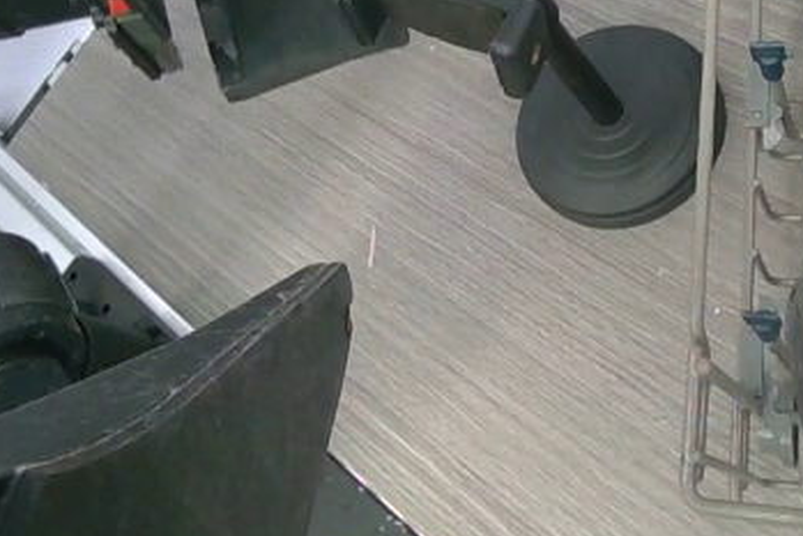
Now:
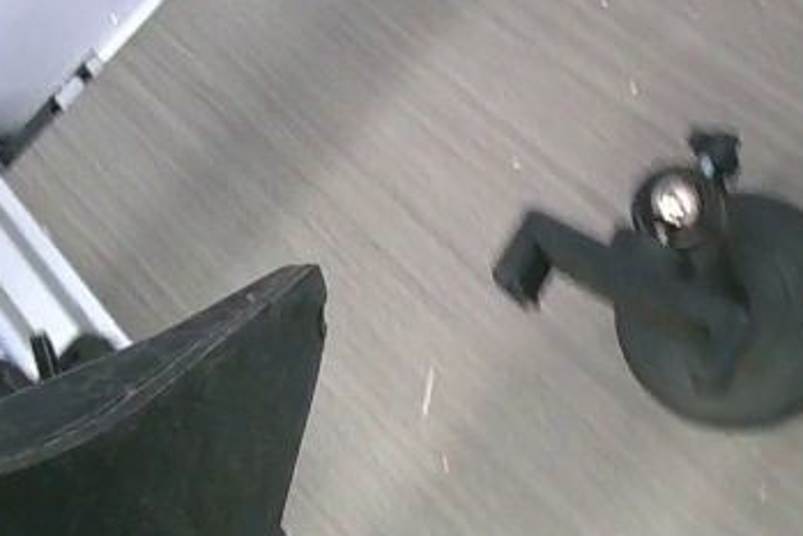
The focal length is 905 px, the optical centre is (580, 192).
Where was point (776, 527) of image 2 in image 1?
[674, 297]
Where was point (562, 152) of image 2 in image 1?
hidden
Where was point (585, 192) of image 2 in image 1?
hidden
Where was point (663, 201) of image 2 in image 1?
out of view
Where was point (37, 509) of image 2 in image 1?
on the gripper
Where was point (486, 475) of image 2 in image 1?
[425, 304]
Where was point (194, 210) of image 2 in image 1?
[166, 141]
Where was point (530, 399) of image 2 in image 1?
[457, 234]
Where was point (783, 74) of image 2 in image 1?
out of view
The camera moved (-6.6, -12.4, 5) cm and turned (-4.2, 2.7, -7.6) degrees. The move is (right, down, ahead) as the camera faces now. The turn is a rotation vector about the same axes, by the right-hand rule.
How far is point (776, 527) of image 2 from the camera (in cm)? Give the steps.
Same point in image 1: (674, 297)
Lens distortion: small
Corrected for the turn = (674, 297) rotated by (4.2, -2.7, 7.6) degrees = (621, 239)
Shift in y = 239 - 527 = -288 px
Pixels from centre = 239 - 192 = 47 px
Depth = (focal length × move down - pixels from centre × move ahead) / shift = (905 × (-12.4) - 47 × 5) / (-288) = (-11222 - 235) / (-288) = -11457 / (-288) = 39.8 cm
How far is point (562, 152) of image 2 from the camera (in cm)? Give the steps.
Same point in image 1: hidden, so can't triangulate
Depth ≈ 47.2 cm
